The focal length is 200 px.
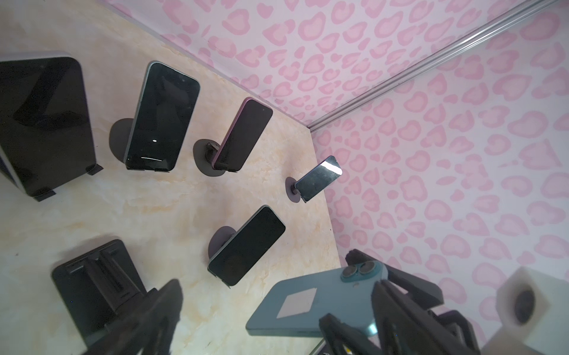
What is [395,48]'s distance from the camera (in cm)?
62.9

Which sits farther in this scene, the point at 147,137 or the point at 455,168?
the point at 455,168

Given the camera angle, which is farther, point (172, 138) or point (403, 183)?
point (403, 183)

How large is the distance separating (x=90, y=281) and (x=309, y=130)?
2.777ft

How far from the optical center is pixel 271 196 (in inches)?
22.48

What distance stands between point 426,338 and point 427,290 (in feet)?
0.482

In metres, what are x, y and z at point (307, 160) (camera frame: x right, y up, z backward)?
(0.125, 0.065, -0.815)

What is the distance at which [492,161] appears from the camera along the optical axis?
59.5 centimetres

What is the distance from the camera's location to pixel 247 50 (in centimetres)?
53.9

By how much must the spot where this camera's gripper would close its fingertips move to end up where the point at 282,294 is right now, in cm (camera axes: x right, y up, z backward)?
(0.7, -6.9, -12.2)

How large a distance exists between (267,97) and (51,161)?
2.010 feet

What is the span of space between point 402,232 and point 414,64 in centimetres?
56.7

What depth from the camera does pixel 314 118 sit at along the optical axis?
0.913 m

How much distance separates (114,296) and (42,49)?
0.332 m

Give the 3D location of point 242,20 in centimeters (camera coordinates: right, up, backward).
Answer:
(-8.1, 34.5, -46.7)

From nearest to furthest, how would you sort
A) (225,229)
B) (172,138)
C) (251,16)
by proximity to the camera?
(172,138) < (225,229) < (251,16)

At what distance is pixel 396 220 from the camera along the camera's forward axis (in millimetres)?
738

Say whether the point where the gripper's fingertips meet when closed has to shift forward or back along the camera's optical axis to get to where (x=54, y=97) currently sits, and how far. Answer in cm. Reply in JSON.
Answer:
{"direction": "forward", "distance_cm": 8.7}

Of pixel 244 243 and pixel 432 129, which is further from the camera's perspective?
pixel 432 129

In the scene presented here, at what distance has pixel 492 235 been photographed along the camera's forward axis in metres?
0.583

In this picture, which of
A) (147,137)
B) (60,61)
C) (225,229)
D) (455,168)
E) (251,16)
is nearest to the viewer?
(60,61)

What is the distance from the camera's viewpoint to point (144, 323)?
0.068 metres

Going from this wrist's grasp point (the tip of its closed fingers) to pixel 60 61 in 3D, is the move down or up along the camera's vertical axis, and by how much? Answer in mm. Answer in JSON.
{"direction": "up", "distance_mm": 143}

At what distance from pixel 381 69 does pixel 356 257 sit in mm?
734

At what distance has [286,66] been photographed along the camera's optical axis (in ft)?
2.009

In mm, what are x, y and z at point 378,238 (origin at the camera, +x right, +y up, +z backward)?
(393, -222, -768)

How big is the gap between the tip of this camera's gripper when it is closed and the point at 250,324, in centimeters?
14.9
